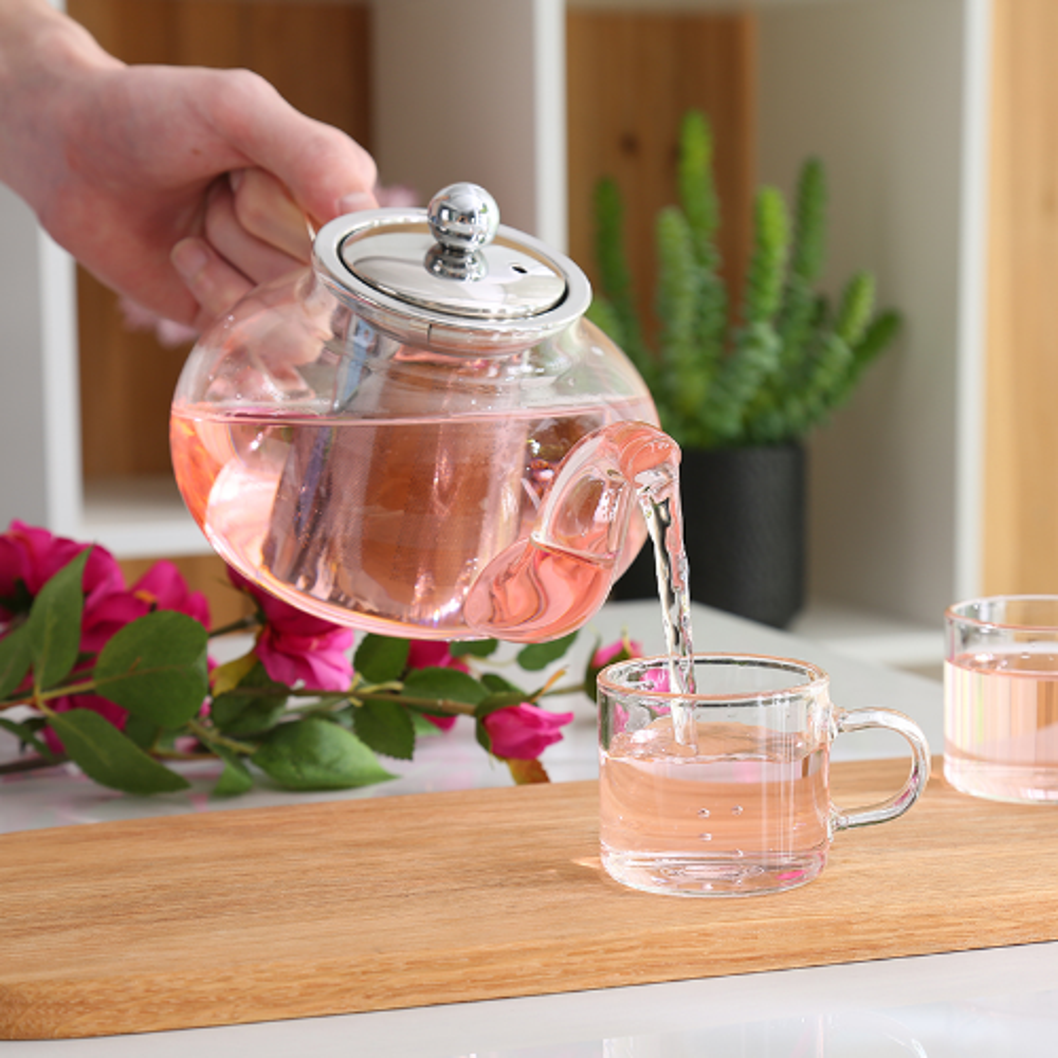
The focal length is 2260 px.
Roughly how long would you say the stainless steel lid is?
It measures roughly 7.2 cm.

To pick up the second glass cup at x=731, y=773, how wide is it across?
Around 8.1 cm across.

distance from the glass teapot at x=422, y=430 to the stainless steel lid at x=451, y=271?
Close to 4.3 cm.

